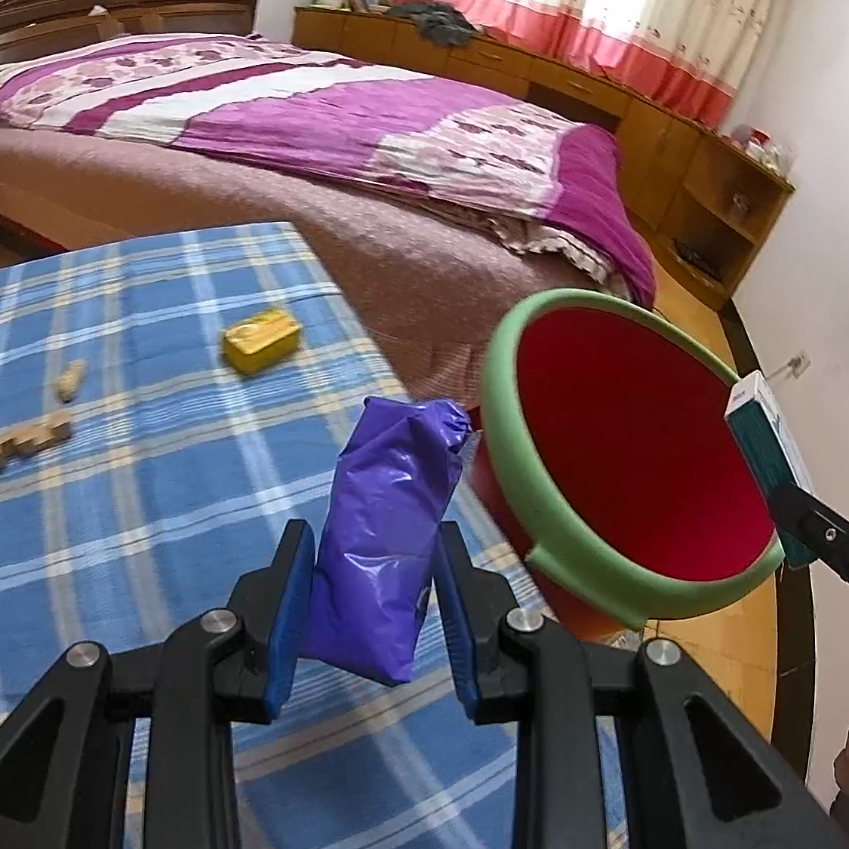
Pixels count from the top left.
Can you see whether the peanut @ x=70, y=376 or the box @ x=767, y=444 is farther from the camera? The peanut
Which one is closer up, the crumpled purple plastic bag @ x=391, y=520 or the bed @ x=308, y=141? The crumpled purple plastic bag
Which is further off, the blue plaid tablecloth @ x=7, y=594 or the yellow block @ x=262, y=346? The yellow block
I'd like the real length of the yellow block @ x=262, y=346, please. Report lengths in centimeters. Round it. Roughly 5 centimetres
